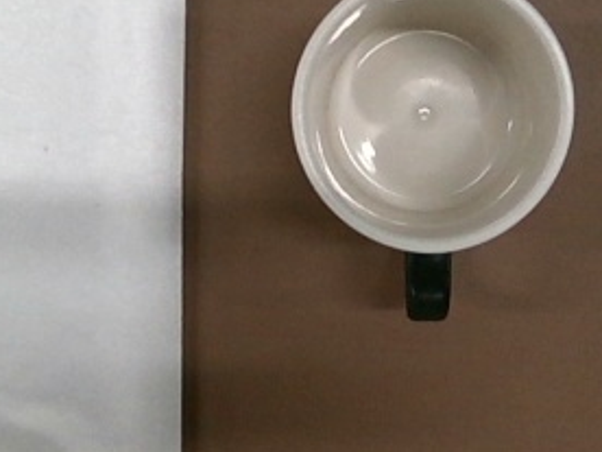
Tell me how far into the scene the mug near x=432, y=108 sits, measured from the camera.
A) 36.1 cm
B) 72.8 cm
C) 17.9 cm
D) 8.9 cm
A) 36.1 cm
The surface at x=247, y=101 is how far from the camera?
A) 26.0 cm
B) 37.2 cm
B) 37.2 cm
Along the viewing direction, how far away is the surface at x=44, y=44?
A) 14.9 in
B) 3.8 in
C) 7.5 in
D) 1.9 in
A) 14.9 in
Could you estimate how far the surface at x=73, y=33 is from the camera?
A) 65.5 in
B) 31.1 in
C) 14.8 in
C) 14.8 in
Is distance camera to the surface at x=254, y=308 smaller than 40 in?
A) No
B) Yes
B) Yes
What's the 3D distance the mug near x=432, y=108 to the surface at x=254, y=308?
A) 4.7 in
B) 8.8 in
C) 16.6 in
A) 4.7 in
